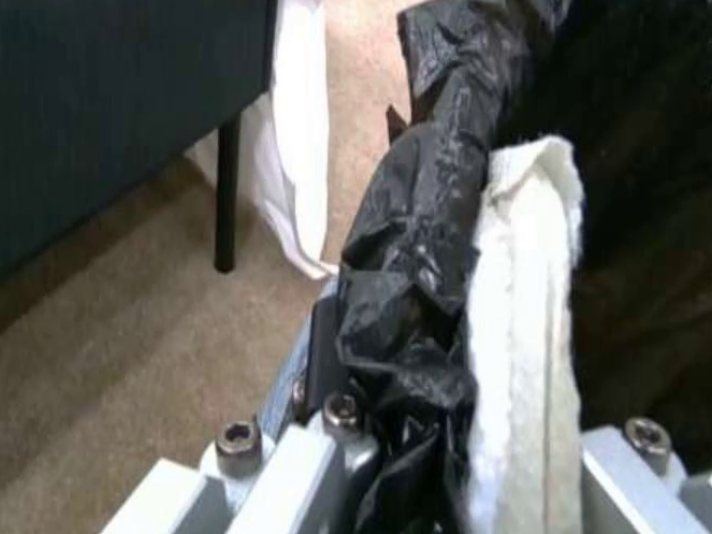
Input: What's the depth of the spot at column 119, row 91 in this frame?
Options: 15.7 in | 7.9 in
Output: 15.7 in
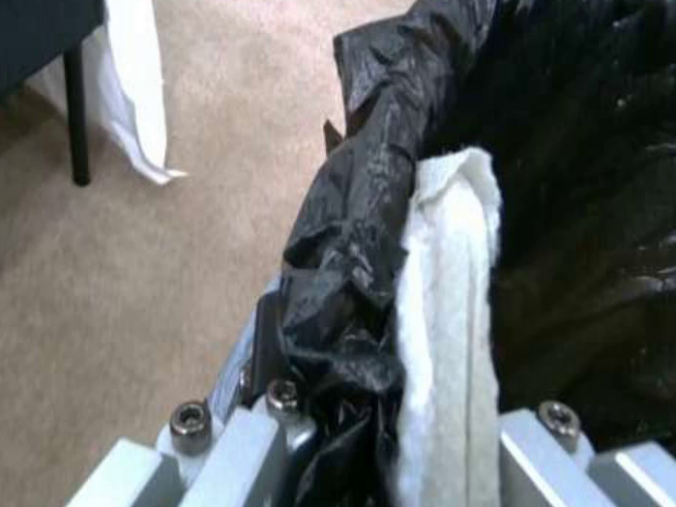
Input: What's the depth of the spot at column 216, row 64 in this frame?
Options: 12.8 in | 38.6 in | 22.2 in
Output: 38.6 in
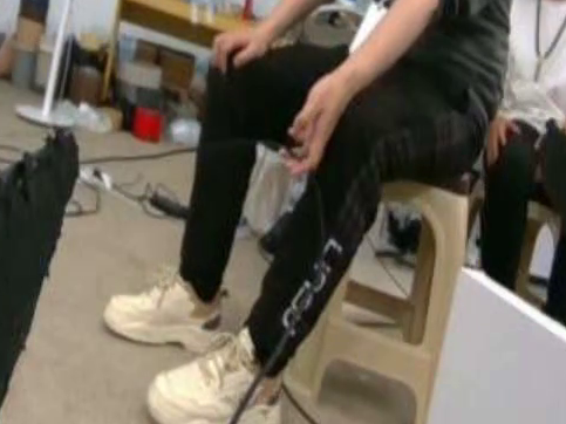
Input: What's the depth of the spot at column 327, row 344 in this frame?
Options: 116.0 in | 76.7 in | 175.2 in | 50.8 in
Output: 50.8 in
